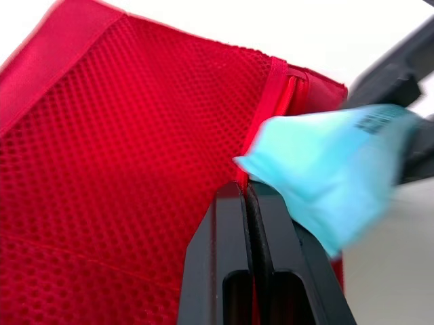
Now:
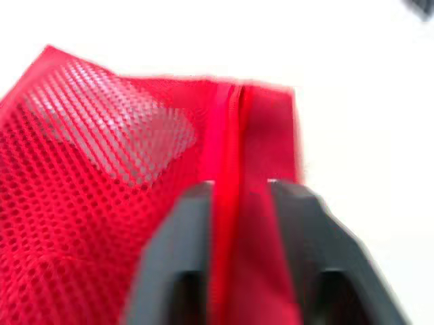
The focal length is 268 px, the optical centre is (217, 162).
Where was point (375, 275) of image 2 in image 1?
on the gripper
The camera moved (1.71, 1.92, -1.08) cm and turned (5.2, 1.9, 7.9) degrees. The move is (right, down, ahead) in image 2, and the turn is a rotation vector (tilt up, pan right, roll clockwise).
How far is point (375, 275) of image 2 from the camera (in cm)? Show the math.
Same point in image 1: it moves with the camera, so can't triangulate
Estimated depth ~ 5.9 cm
